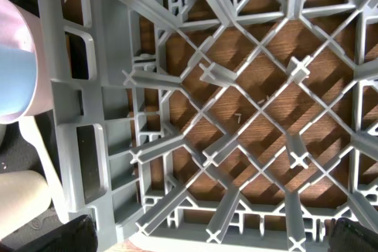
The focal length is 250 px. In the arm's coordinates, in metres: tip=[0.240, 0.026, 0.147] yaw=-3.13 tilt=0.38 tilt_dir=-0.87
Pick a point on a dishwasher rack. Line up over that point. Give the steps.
Dishwasher rack: pixel (278, 115)
Going straight down, the gripper lands at: (251, 156)
Error right in the image ≈ 0.022 m
Error up in the image ≈ 0.037 m
Image right, in the arm's axes = (cos(yaw), sin(yaw)) = (cos(-3.13), sin(-3.13)) = (-1.000, -0.012)
Image up, in the arm's axes = (-sin(yaw), cos(yaw)) = (0.012, -1.000)
Move = error right · image right + error up · image up = 0.022 · (-1.000, -0.012) + 0.037 · (0.012, -1.000) = (-0.022, -0.037) m
New position = tip + move = (0.240, 0.026) + (-0.022, -0.037) = (0.218, -0.011) m
Length of the move = √((-0.022)² + (-0.037)²) = 0.043 m
Already lined up (within 0.02 m)? 0.043 ≥ 0.02, so no
